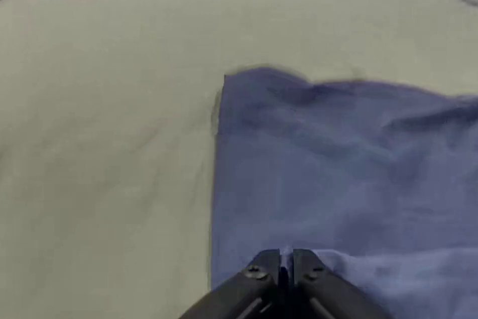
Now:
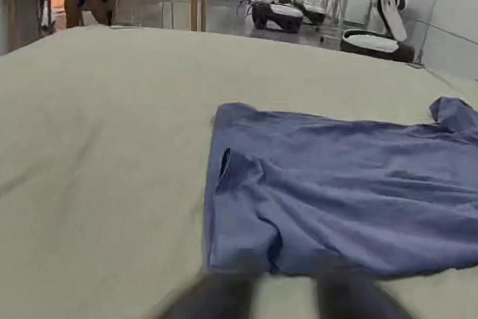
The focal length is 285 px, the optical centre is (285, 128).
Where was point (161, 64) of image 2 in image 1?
[138, 3]
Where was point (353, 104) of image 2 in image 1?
[444, 60]
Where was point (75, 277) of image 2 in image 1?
out of view
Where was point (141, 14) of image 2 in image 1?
out of view
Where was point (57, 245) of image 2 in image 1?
out of view
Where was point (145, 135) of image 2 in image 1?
[75, 167]
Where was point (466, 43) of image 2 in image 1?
out of view
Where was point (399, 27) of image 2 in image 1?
out of view
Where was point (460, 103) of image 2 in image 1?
out of view
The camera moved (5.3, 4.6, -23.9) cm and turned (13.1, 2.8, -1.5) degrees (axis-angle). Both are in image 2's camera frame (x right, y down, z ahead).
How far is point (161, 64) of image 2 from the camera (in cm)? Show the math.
Match in image 1: (138, 3)
Lens distortion: too large to triangulate
Depth by eye ≈ 66.7 cm
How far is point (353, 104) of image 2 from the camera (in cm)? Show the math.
Match in image 1: (444, 60)
Lens distortion: too large to triangulate
Depth by eye ≈ 60.1 cm
